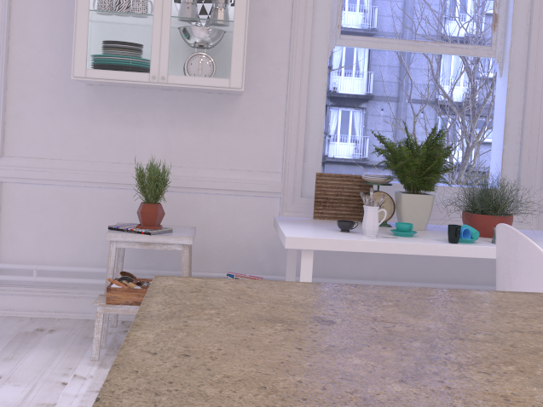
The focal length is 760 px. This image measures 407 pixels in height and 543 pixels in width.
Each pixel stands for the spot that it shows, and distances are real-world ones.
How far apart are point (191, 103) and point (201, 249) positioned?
792mm

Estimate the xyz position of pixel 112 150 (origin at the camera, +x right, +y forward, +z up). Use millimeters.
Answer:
(-846, 4040, 284)

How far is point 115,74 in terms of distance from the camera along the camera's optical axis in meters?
3.61

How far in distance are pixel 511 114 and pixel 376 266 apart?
1146mm

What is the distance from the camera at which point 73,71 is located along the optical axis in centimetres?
360

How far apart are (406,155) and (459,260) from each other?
3.26 ft

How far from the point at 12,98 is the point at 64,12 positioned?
526mm

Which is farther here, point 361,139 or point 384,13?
point 361,139

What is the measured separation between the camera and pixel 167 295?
2.89 feet

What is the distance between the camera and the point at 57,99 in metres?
4.00

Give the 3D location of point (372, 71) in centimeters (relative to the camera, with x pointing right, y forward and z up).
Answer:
(101, 742, 131)

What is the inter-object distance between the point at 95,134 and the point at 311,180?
1187 mm

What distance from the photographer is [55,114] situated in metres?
4.00

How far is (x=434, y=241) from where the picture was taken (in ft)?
10.6

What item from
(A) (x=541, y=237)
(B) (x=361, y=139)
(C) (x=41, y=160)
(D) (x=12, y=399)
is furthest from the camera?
(B) (x=361, y=139)

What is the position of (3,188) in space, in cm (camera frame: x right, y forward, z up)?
(-140, 402, 8)

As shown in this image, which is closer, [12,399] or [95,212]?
[12,399]

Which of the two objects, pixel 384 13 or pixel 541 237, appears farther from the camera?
pixel 384 13

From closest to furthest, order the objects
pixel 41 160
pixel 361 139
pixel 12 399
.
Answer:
1. pixel 12 399
2. pixel 41 160
3. pixel 361 139

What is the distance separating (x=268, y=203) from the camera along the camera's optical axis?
13.5ft

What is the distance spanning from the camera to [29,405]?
280cm

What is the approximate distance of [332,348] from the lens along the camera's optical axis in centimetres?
70

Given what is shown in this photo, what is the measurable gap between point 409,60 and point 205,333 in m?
7.03
